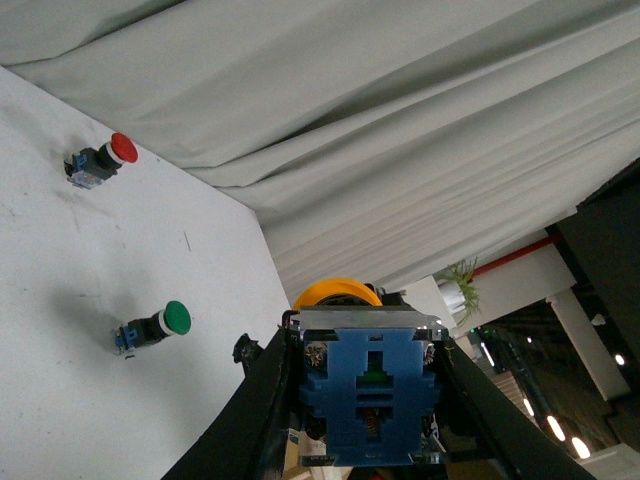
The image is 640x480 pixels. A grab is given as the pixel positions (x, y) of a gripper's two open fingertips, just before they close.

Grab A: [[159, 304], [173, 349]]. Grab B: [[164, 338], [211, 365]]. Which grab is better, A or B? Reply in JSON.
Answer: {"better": "A", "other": "finger_hits_object"}

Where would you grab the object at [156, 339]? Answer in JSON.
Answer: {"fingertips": [[145, 303], [168, 352]]}

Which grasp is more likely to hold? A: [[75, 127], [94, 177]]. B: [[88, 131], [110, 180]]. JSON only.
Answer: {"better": "B", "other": "misses"}

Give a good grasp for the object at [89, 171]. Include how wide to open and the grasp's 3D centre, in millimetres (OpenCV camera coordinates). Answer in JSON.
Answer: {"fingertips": [[84, 146], [127, 170]], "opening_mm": 65, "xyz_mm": [-252, -101, 467]}

